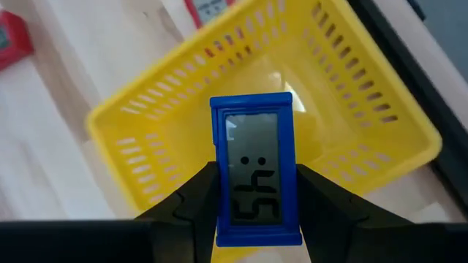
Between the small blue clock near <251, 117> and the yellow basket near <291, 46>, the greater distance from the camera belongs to the yellow basket.
